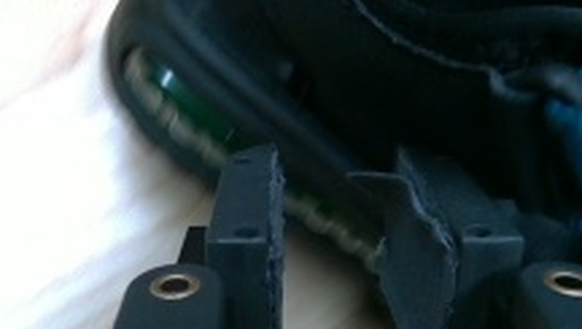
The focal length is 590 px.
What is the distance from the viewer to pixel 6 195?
5.36 inches

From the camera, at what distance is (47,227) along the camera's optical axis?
13.4 cm

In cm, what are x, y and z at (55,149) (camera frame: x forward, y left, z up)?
(14.3, 5.8, 0.3)

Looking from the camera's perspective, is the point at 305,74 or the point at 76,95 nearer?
the point at 305,74

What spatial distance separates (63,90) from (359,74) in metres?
0.085

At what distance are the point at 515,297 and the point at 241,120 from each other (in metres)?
0.061

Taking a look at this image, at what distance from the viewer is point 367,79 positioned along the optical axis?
10.3 cm

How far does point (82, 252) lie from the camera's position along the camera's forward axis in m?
0.133

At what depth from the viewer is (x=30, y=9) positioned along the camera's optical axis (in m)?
0.161

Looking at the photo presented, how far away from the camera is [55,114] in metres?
0.147

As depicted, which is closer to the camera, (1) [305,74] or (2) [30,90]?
(1) [305,74]

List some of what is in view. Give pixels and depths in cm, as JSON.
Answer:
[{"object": "sandal", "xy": [478, 60], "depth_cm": 9.2}]

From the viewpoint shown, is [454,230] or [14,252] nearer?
[454,230]

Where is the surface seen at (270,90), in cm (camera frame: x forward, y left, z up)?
(11.3, 0.4, 1.4)

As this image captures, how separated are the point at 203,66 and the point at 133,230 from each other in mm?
47

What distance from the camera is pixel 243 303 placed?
82 mm

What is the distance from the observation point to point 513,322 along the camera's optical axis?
77 mm

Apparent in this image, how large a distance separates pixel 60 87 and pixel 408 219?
101mm
